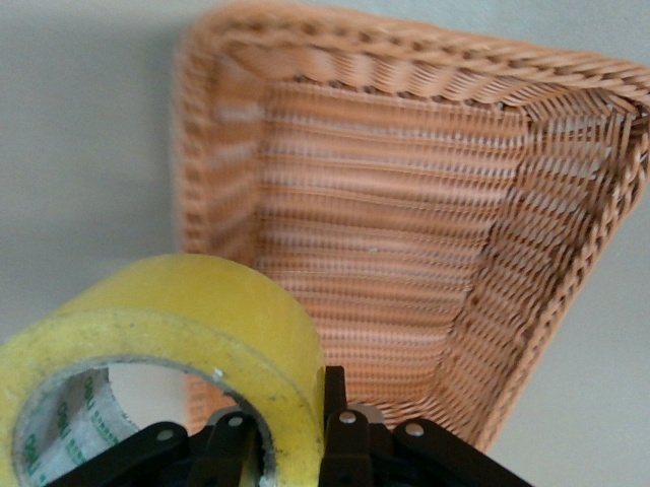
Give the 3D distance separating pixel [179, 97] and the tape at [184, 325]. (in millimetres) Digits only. 123
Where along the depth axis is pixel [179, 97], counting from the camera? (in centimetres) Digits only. 18.1
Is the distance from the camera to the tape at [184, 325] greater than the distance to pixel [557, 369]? no
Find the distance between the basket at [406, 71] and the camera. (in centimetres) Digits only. 20.8
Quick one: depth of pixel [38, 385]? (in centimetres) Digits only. 10.9
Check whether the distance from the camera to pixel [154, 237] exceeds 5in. yes
